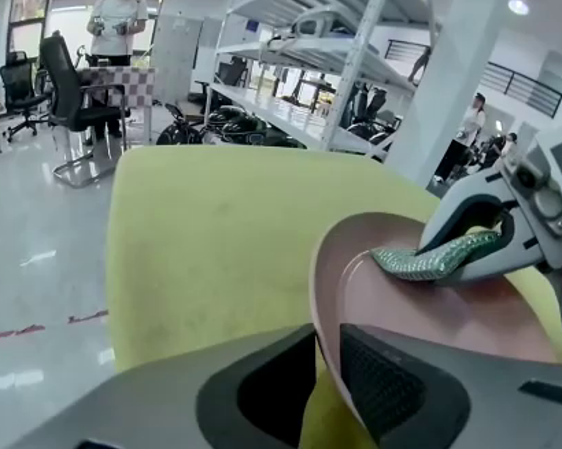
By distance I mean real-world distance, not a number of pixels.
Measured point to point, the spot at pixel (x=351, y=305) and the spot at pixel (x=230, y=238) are 12.2 cm apart.
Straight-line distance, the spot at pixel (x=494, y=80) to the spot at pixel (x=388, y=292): 751.8 cm.
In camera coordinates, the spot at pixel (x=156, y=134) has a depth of 244.6 cm.
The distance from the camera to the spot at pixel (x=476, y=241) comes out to 12.7 cm.
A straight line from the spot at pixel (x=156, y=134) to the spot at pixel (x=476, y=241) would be 314.1 cm long.
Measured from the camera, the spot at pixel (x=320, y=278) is 13.5 cm away.
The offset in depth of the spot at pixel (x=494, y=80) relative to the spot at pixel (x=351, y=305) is 294.4 cm.
